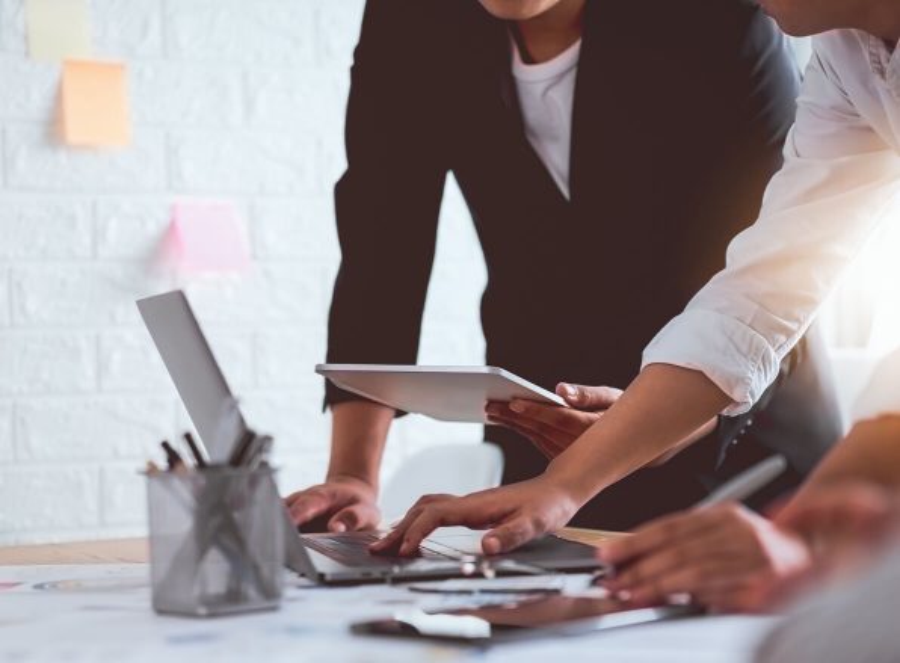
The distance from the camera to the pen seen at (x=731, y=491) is 130.6 centimetres.
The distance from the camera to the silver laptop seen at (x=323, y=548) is 157.8 centimetres.
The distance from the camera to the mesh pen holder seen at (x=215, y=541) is 125.9 centimetres.
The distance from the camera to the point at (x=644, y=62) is 209.9 centimetres.
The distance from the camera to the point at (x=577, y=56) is 212.1 centimetres.
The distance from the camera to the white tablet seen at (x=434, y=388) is 171.4 centimetres.
